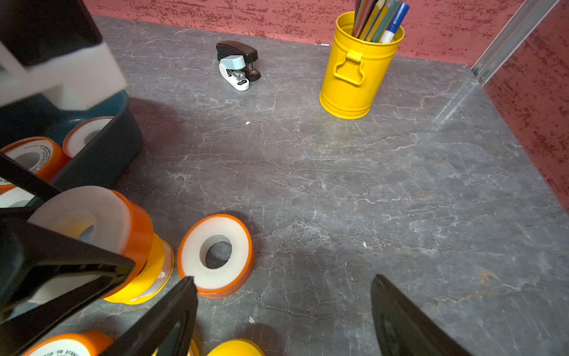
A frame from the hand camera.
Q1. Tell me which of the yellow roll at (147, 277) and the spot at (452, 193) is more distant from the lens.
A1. the spot at (452, 193)

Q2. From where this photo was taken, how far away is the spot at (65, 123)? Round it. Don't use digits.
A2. twenty-nine centimetres

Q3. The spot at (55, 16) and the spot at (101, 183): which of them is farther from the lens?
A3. the spot at (101, 183)

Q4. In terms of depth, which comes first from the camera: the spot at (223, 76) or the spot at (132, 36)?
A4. the spot at (223, 76)

